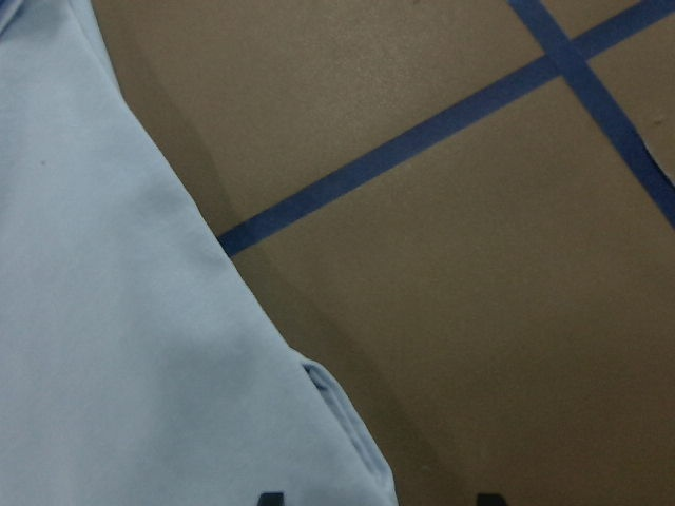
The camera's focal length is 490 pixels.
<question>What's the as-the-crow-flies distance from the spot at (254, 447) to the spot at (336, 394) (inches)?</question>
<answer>It's about 1.3 inches.</answer>
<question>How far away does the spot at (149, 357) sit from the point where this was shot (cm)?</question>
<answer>About 17.6 centimeters from the camera.</answer>
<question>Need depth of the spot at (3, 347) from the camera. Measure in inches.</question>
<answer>7.6 inches from the camera.</answer>
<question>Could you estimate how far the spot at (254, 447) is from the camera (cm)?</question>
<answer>Depth: 16.5 centimeters.</answer>
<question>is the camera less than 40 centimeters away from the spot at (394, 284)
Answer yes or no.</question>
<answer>yes</answer>
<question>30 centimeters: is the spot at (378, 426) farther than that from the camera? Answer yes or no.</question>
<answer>no</answer>
